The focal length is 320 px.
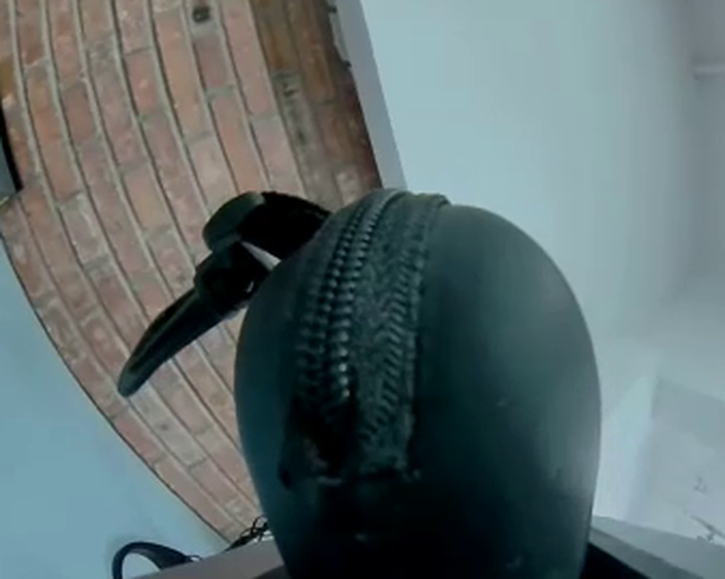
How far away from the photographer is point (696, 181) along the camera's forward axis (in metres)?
1.16

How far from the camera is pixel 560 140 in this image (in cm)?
72.4

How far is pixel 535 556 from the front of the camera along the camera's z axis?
1.75 inches

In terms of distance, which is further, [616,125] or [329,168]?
[616,125]

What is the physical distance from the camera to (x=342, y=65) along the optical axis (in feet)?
2.06

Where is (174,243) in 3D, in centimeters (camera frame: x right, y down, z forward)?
(-32.8, -8.7, 57.8)

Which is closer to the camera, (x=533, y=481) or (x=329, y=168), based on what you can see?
(x=533, y=481)

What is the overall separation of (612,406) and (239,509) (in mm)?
1020

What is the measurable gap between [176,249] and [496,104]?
0.68m

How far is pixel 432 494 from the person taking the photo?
0.163 feet

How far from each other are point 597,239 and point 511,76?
56.0 centimetres

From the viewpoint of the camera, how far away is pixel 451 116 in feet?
1.97

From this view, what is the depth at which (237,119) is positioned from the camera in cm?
58.3

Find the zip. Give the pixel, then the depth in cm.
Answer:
[342,329], 6.3 cm

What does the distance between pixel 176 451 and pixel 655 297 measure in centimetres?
181.4

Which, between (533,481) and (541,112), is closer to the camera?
(533,481)

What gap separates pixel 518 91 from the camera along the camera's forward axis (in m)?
0.65

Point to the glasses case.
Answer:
(430, 438)

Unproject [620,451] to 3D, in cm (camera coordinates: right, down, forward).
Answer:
(87.7, 55.0, 78.5)
